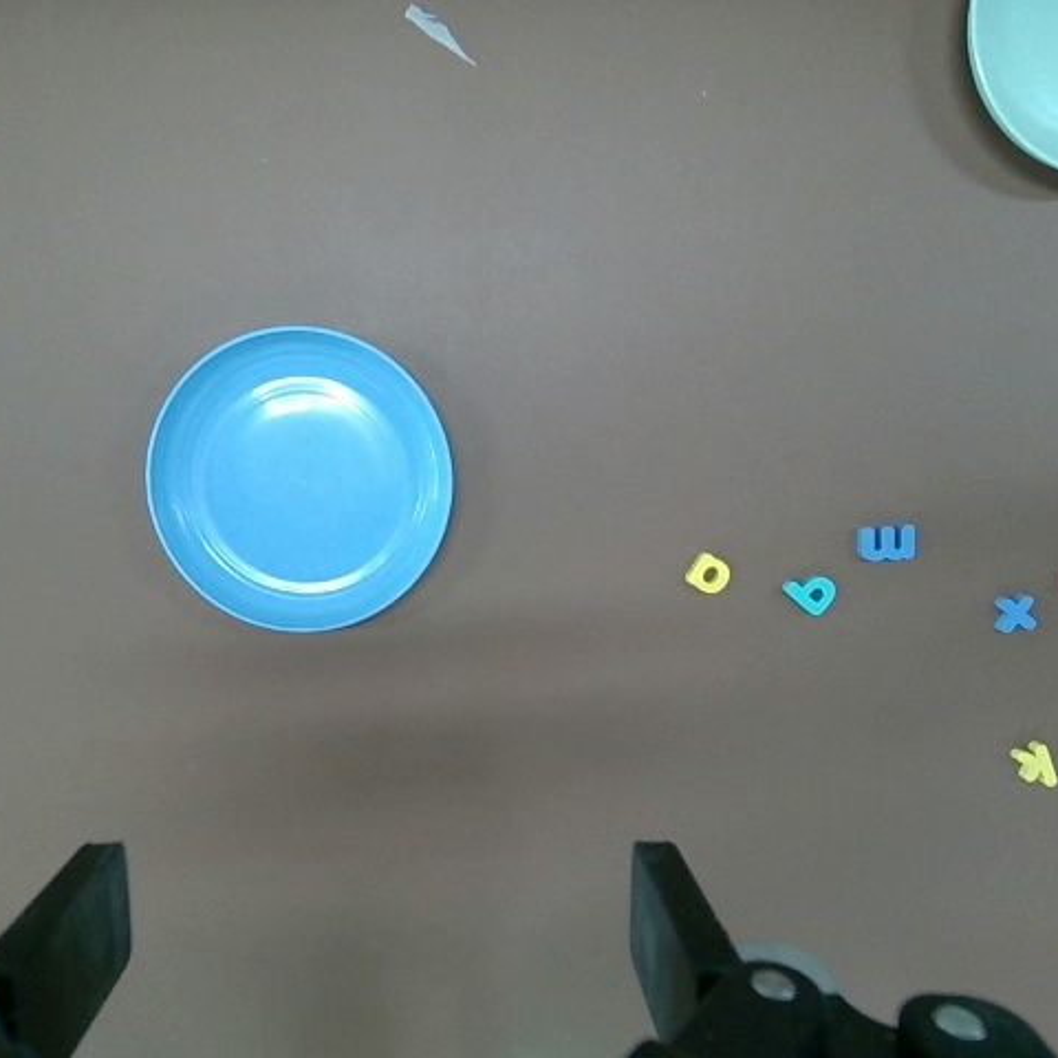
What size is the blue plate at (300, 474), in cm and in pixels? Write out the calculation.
Physical size ≈ 19.7 cm
Opposite edges: (299, 327), (299, 631)
Apparent size = 631 − 327 = 304 px
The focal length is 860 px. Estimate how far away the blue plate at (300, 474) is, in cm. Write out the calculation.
Depth = focal length × physical size ÷ apparent size = 860 × 19.7 ÷ 304 = 55.7 cm
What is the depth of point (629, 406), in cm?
56.9
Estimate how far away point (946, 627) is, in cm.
59.0
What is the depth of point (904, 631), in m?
0.590
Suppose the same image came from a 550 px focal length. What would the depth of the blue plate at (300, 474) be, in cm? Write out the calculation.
Depth = focal length × physical size ÷ apparent size = 550 × 19.7 ÷ 304 = 35.6 cm
